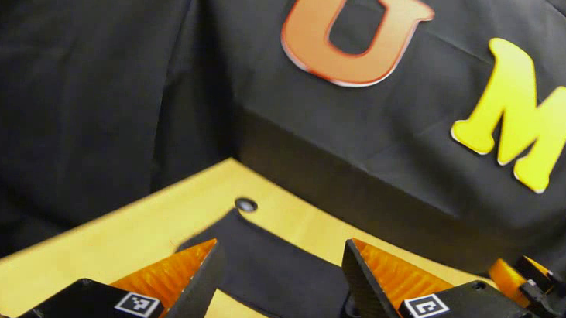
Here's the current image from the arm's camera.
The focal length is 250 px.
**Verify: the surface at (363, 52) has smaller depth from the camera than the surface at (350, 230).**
Yep.

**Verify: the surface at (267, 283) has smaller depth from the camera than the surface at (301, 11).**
Yep.

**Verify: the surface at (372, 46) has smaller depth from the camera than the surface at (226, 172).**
Yep.

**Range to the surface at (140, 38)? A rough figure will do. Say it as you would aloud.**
Four hundred eleven millimetres.

